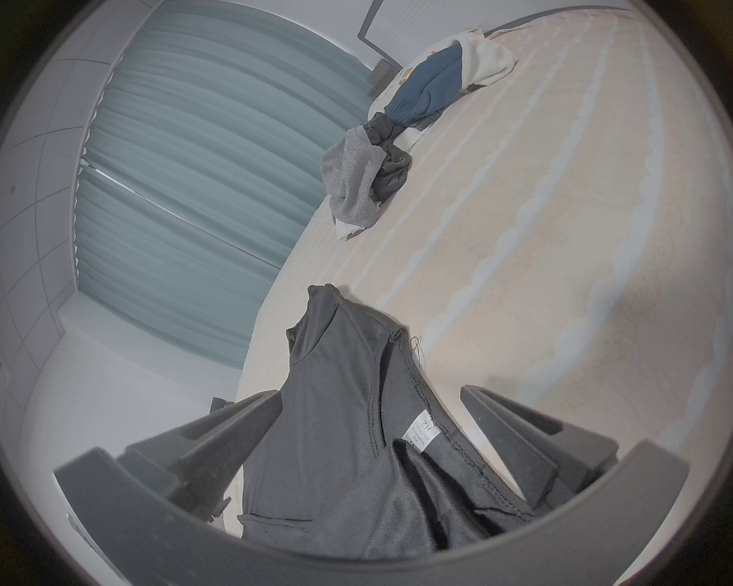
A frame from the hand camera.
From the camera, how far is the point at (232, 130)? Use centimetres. roughly 100 cm
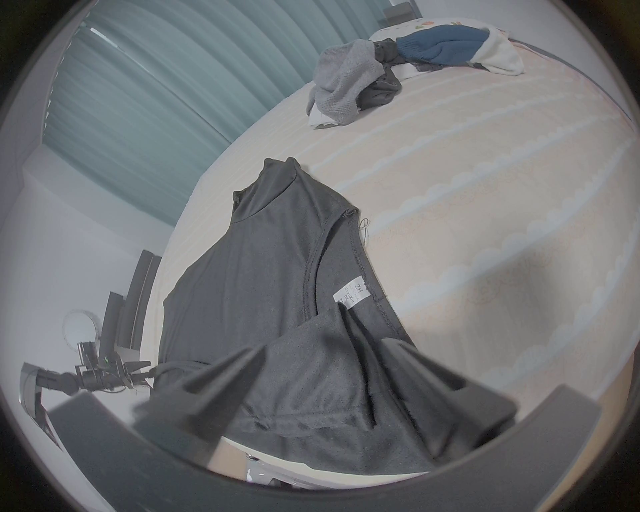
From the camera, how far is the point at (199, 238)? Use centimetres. roughly 46 cm
